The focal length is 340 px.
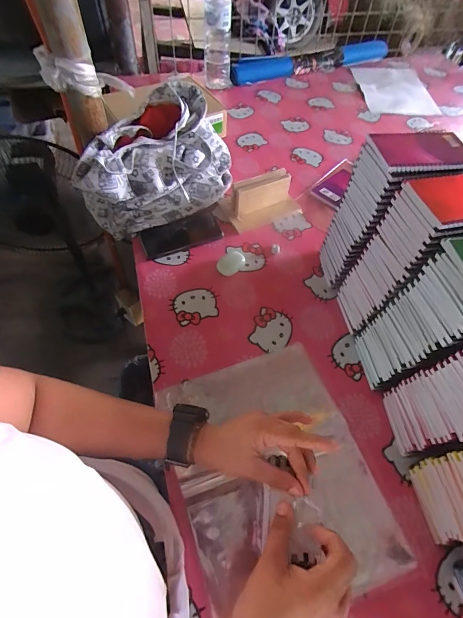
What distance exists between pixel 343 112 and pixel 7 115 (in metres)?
1.453

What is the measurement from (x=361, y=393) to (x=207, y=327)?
27.7 centimetres

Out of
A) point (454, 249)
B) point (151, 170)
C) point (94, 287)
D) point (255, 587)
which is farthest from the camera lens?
point (94, 287)

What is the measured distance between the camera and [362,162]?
512 millimetres

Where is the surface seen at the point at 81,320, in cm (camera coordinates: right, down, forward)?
(-65.7, 5.2, 146.5)

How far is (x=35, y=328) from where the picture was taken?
1.470m

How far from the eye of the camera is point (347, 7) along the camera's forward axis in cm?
114.3

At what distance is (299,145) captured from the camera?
35.22 inches

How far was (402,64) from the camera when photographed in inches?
46.55

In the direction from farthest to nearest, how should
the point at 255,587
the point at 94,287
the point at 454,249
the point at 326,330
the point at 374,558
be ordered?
the point at 94,287
the point at 326,330
the point at 374,558
the point at 454,249
the point at 255,587

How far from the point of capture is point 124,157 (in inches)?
24.58

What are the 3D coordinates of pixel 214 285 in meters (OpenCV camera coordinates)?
(-0.032, -0.045, 0.636)

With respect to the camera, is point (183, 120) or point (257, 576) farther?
point (183, 120)

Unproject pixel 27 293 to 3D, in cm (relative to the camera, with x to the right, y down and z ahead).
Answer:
(-95.2, -7.4, 156.7)

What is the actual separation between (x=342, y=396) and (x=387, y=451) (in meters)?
0.097

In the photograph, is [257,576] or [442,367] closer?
[257,576]

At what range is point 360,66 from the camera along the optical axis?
1.156 m

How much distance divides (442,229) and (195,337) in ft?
1.279

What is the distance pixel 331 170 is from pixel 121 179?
51.3 centimetres

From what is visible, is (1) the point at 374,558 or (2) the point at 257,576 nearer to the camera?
(2) the point at 257,576

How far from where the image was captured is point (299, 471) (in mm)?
339

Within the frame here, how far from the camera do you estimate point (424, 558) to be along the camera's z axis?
0.422m

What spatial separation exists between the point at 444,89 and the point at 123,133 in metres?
1.122
